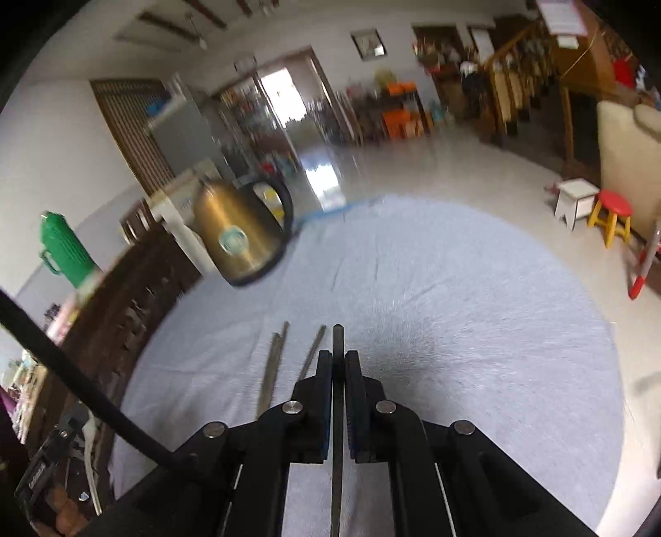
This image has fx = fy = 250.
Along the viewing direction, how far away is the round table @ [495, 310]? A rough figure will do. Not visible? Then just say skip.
Around 260 mm

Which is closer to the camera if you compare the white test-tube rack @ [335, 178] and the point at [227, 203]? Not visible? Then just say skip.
skip

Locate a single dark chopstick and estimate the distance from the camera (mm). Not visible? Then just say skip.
[337, 343], 139 mm

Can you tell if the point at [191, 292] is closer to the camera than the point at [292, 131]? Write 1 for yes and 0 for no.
1

